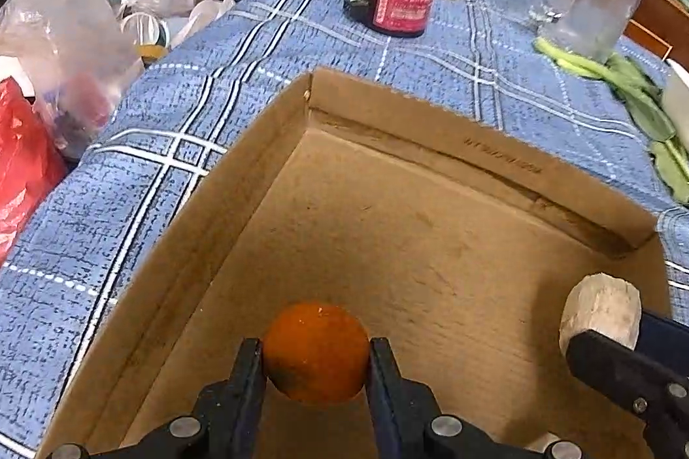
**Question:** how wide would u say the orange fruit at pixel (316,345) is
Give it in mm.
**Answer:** 30 millimetres

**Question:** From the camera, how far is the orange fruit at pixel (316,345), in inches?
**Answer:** 4.2 inches

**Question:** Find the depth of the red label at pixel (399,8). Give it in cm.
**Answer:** 25.4 centimetres

